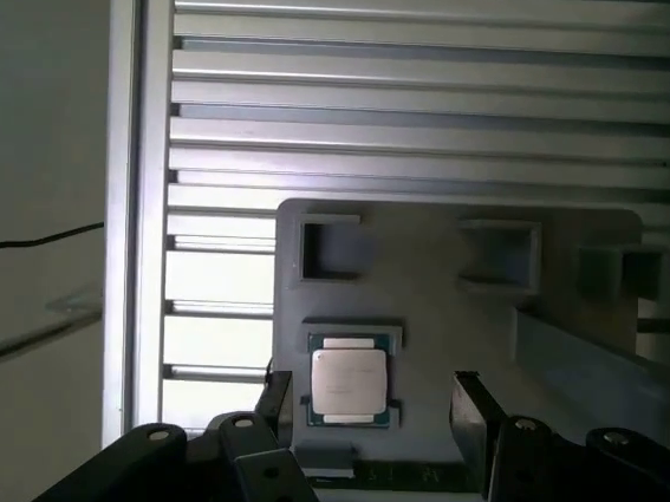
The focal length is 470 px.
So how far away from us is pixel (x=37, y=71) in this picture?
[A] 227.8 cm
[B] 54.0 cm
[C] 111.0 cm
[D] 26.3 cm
[C]
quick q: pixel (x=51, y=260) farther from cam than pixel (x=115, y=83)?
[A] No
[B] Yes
[B]
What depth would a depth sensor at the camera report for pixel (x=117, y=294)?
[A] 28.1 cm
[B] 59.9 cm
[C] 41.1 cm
[A]
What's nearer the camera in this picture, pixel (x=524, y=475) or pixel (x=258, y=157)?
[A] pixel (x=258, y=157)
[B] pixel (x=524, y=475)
[B]
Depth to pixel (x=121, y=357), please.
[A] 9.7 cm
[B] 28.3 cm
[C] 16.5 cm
[B]
